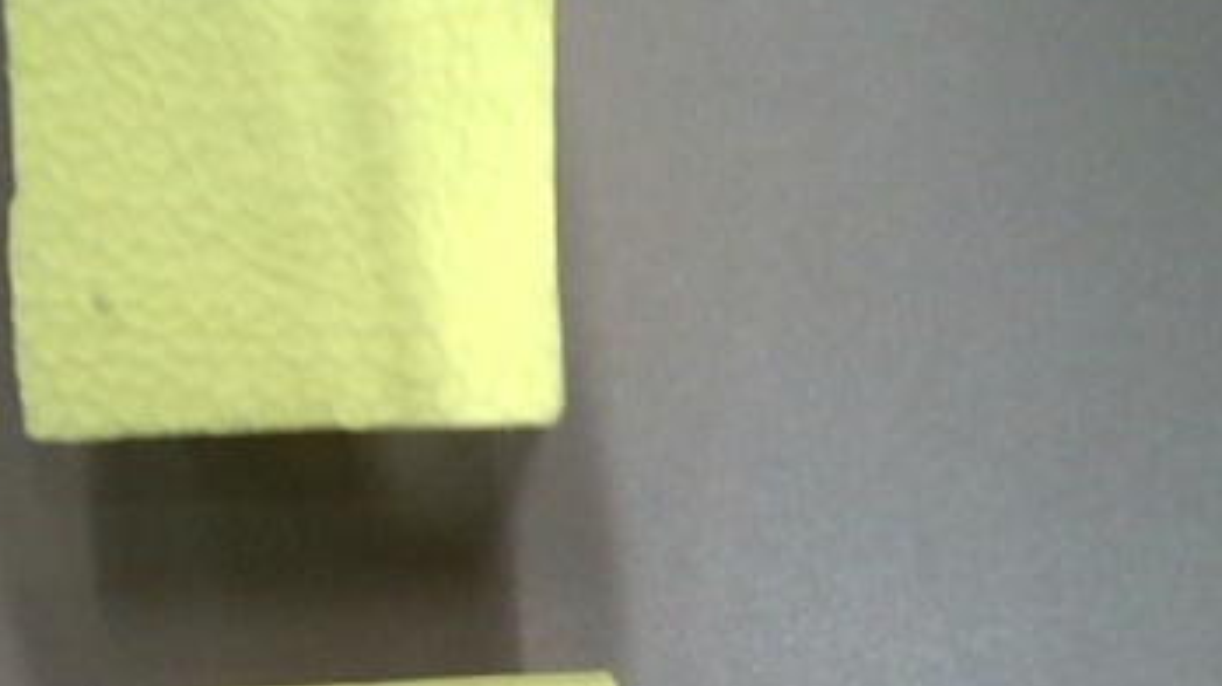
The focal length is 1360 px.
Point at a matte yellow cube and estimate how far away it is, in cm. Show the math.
Location: (285, 61)
Edges: (16, 146), (551, 129)
Apparent size = √((551 - 16)² + (146 - 129)²) = 535 px
True size ≈ 5.8 cm
Distance from the camera = focal length · true size / apparent size = 1360 · 5.8 / 535 = 14.7 cm
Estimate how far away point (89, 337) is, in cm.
15.0
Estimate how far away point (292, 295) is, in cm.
14.8
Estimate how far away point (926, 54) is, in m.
0.20
